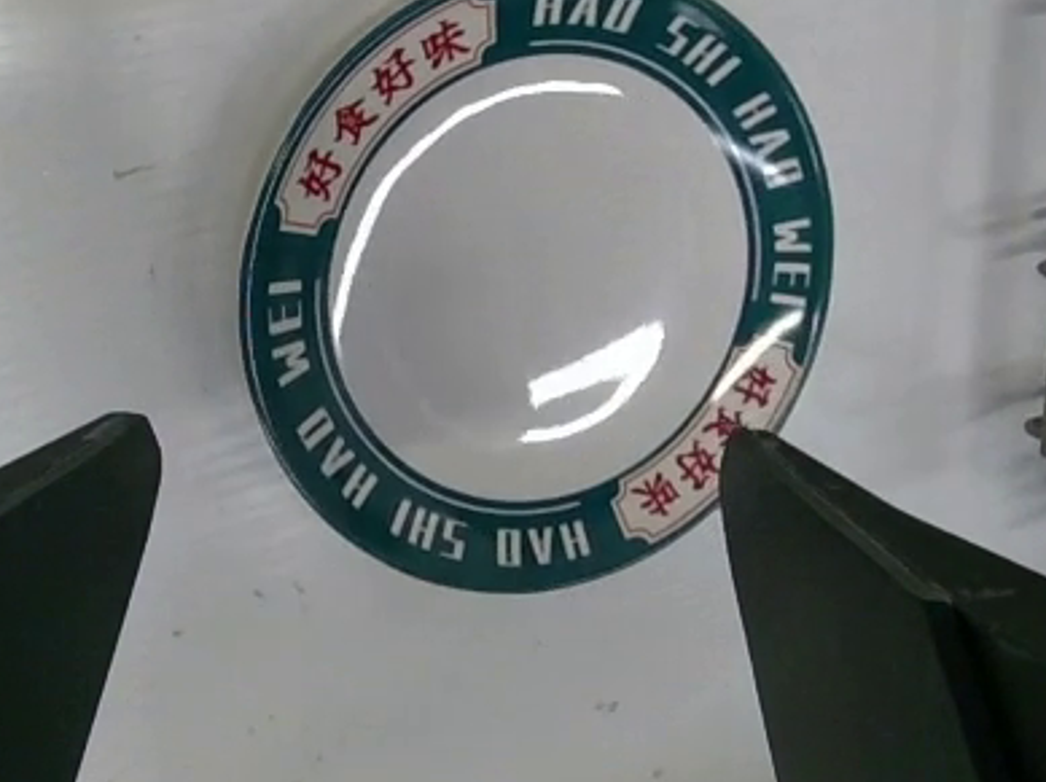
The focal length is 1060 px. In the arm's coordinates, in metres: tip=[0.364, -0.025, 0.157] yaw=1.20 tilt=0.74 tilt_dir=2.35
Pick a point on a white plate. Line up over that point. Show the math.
White plate: pixel (536, 270)
Going straight down, the gripper lands at: (275, 289)
Offset right in the picture: about 0.075 m
Offset up in the picture: about 0.000 m
Picture right, in the arm's axes = (cos(yaw), sin(yaw)) = (cos(1.20), sin(1.20)) = (0.362, 0.932)
Picture up, in the arm's axes = (-sin(yaw), cos(yaw)) = (-0.932, 0.362)
Move = offset right * picture right + offset up * picture up = 0.075 * (0.362, 0.932) + 0.000 * (-0.932, 0.362) = (0.027, 0.070) m
New position = tip + move = (0.364, -0.025) + (0.027, 0.070) = (0.391, 0.045) m
Distance to move = sqrt(0.027^2 + 0.070^2) = 0.075 m
Lined up already (within 0.02 m)? 0.075 >= 0.02, so no
